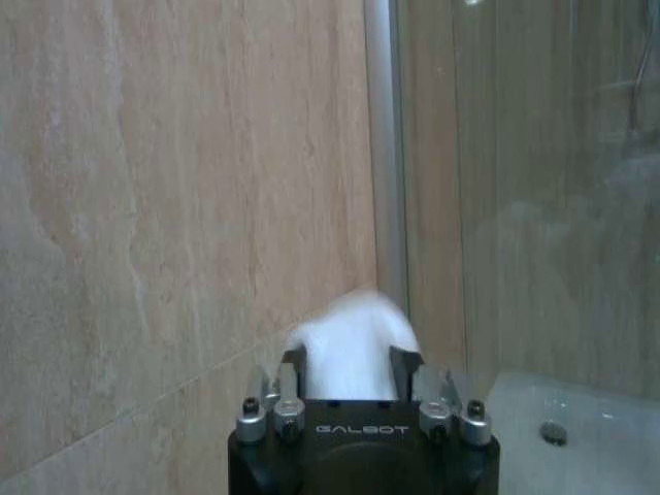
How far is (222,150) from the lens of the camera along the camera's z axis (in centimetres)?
32.4

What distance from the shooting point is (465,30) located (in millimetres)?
465

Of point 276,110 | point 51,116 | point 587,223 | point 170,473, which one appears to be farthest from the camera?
point 587,223

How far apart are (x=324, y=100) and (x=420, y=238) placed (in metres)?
0.218

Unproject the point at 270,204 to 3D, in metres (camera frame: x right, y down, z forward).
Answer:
(-0.070, -0.037, 0.371)

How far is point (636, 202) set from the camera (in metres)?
0.381

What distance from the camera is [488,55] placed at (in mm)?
460

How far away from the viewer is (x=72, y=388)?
237 mm

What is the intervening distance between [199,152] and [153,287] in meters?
0.099

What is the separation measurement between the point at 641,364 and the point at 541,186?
19.6 cm

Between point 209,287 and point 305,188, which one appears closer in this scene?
point 209,287

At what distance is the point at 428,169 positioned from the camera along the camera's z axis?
516 mm

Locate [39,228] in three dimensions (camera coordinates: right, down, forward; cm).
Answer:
(-19.6, -1.0, 22.2)

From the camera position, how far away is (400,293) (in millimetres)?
523

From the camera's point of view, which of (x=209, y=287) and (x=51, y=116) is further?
(x=209, y=287)

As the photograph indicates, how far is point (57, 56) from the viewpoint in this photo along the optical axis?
22.8 centimetres

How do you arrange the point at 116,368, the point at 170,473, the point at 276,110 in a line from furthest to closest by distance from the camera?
the point at 276,110 > the point at 170,473 > the point at 116,368

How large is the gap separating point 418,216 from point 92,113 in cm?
41.9

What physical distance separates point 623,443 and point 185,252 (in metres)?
0.522

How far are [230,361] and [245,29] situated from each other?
254 millimetres

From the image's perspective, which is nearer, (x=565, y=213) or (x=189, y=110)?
(x=189, y=110)

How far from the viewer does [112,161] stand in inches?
9.97

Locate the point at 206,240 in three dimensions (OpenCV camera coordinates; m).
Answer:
(-0.119, -0.006, 0.313)
